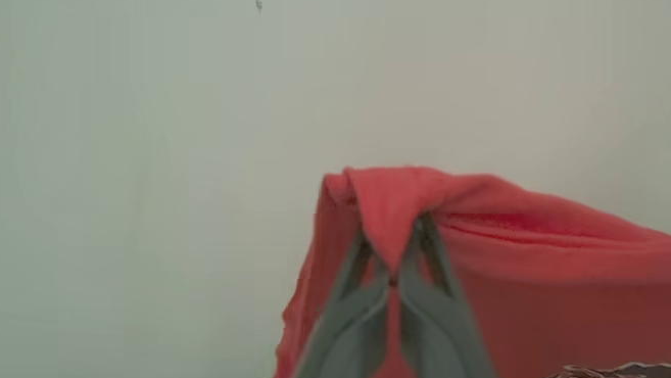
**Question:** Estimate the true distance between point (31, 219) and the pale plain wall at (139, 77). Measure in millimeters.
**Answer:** 121 mm

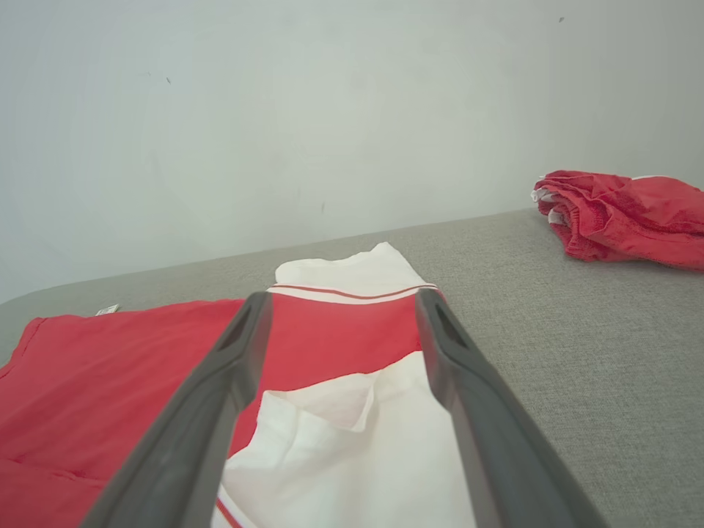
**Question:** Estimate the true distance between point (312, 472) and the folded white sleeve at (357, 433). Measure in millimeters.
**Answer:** 32 mm

